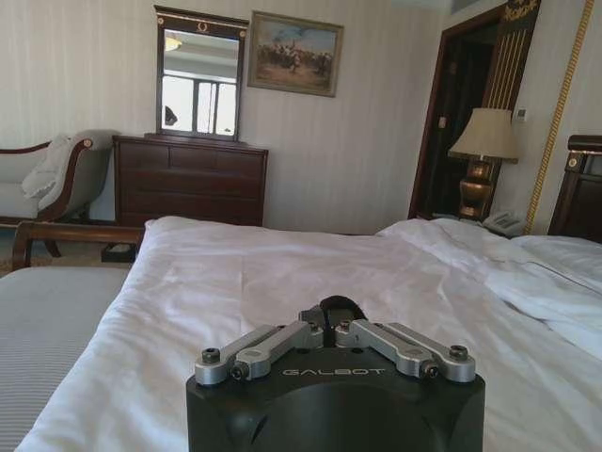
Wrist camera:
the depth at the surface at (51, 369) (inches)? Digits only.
33.4

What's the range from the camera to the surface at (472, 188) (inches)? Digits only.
96.8

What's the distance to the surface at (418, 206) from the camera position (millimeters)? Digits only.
3717

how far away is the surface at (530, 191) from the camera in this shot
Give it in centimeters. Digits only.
231.4

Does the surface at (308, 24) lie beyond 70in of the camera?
yep

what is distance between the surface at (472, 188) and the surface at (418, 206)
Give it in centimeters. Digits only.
126.0

